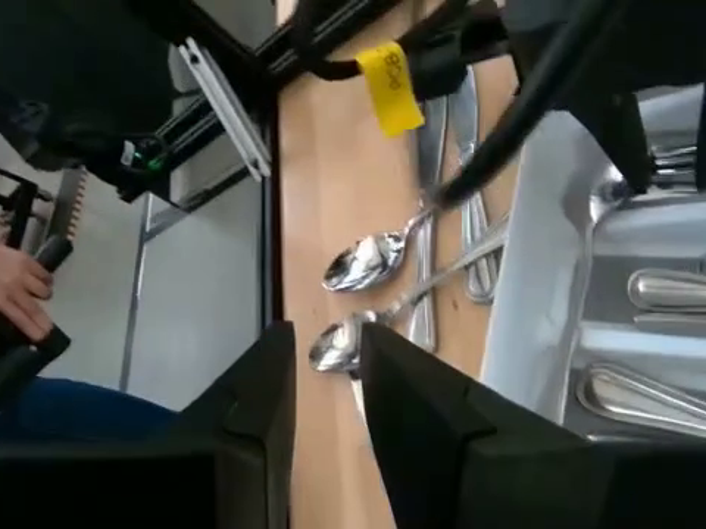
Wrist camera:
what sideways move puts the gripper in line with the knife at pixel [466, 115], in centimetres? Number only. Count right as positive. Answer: +11.7
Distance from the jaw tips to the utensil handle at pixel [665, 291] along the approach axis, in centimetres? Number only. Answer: 10.3
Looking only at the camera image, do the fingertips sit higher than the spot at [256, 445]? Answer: yes
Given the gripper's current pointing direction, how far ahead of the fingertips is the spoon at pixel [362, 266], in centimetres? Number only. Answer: 21.4
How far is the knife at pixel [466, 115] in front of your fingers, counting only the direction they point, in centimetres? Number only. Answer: 25.3
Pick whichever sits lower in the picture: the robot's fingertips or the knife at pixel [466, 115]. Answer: the robot's fingertips
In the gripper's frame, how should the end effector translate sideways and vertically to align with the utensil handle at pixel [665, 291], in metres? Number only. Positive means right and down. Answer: [+0.164, +0.031]
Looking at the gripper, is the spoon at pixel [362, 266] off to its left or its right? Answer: right
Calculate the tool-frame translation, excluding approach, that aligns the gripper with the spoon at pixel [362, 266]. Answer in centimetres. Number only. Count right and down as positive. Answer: [+4.4, +6.1]
